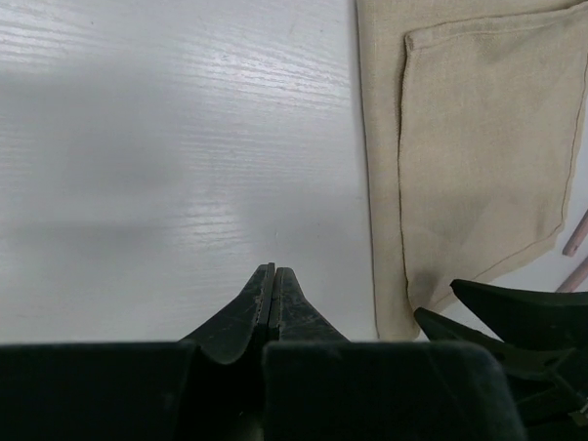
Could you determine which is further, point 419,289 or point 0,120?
point 419,289

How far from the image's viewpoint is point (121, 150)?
0.590 ft

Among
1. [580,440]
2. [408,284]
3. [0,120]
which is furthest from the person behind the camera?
[408,284]

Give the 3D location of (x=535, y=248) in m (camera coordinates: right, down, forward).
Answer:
(0.253, 0.029, 0.398)

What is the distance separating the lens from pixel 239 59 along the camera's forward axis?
194mm

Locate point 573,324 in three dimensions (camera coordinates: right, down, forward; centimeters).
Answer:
(16.3, 6.1, 22.0)

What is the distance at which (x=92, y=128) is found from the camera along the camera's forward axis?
0.171m

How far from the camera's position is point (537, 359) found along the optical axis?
18.9 centimetres

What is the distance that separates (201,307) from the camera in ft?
0.737

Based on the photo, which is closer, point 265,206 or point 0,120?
point 0,120

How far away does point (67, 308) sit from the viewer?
7.40 inches

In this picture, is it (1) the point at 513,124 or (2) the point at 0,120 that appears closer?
(2) the point at 0,120

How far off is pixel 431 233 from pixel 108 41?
0.830ft

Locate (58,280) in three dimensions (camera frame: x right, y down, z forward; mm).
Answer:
(-114, 29, 182)

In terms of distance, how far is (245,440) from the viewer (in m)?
0.068

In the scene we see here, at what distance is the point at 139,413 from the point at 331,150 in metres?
0.219

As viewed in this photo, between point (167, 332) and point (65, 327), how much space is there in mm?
52

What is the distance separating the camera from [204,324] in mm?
88

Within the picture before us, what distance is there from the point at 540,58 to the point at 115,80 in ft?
1.042

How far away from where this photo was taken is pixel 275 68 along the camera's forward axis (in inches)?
8.07

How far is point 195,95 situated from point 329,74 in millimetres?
79

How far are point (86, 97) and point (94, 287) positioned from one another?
92mm

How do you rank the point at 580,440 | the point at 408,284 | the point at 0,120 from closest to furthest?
1. the point at 0,120
2. the point at 580,440
3. the point at 408,284
